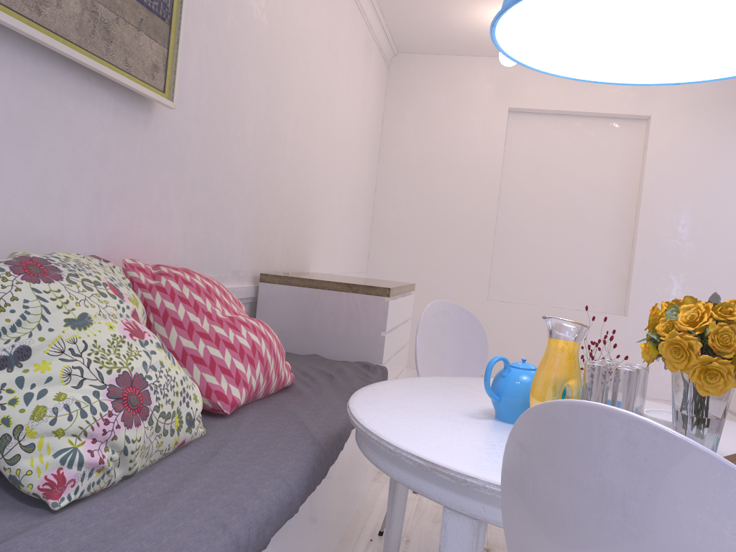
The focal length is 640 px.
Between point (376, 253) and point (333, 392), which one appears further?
point (376, 253)

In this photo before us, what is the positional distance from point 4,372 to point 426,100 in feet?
17.3

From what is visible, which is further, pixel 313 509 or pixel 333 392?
pixel 333 392

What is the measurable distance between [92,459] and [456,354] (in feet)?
5.20

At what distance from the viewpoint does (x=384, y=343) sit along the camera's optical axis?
3.03 metres

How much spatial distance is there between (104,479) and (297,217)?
2.70 meters

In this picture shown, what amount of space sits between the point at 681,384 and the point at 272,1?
2.57 meters

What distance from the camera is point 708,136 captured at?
553 cm

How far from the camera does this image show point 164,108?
218 centimetres

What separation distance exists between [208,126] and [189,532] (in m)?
1.79

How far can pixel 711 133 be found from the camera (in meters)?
5.52

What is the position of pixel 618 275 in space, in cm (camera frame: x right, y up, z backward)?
(228, 0, -580)

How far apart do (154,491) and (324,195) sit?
3236mm

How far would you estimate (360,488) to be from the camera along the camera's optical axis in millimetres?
2490

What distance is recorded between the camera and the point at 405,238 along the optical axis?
6.03 metres

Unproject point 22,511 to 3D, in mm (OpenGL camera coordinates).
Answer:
(-592, -403, -1092)

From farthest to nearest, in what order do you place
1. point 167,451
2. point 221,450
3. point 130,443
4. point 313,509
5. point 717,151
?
point 717,151
point 313,509
point 221,450
point 167,451
point 130,443

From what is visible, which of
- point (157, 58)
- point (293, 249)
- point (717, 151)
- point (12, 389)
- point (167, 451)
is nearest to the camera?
point (12, 389)

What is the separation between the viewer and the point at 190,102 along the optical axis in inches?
92.4

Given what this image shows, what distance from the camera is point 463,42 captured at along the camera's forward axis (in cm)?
556

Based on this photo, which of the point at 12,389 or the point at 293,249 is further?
the point at 293,249

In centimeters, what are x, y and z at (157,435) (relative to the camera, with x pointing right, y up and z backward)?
(-45, -34, -134)

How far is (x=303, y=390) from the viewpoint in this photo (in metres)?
2.22
